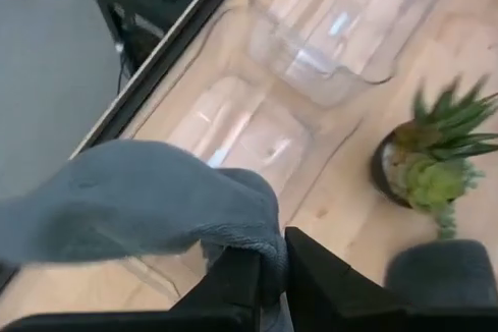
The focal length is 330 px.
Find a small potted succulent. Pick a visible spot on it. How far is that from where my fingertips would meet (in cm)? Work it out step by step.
Where the fingertips would meet: at (266, 237), depth ≈ 11.0 cm
Small potted succulent: at (424, 172), depth ≈ 34.3 cm
Ahead = object depth − fingertip depth = 34.3 − 11.0 = 23.3 cm
Right of the fingertips ≈ 18.6 cm
Down from the fingertips ≈ -2.7 cm
Straight-line distance = √(ahead² + right² + down²) = √(23.3² + 18.6² + (-2.7)²) = 29.9 cm
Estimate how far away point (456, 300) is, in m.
0.364
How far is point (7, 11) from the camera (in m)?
1.244
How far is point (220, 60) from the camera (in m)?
0.411
